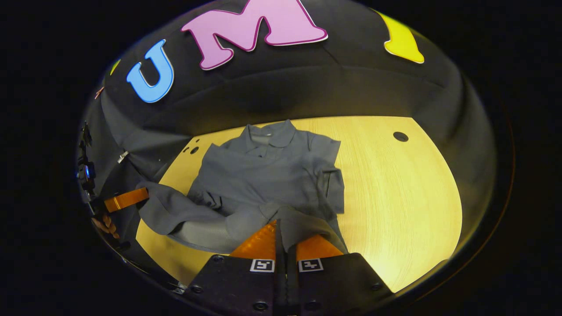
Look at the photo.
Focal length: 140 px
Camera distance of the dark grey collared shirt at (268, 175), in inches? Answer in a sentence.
Seen from the camera, the dark grey collared shirt at (268, 175) lies at a depth of 13.9 inches.
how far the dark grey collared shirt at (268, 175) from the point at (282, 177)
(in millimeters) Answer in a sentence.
The distance of the dark grey collared shirt at (268, 175) from the point at (282, 177) is about 39 millimeters.
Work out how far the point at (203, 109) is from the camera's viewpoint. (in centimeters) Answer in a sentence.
The point at (203, 109) is at a depth of 49.5 centimeters.
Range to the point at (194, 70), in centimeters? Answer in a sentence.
The camera is separated from the point at (194, 70) by 30.7 centimeters.
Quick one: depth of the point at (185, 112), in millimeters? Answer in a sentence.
The point at (185, 112) lies at roughly 504 millimeters from the camera.
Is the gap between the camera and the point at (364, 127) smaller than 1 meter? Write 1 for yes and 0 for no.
1
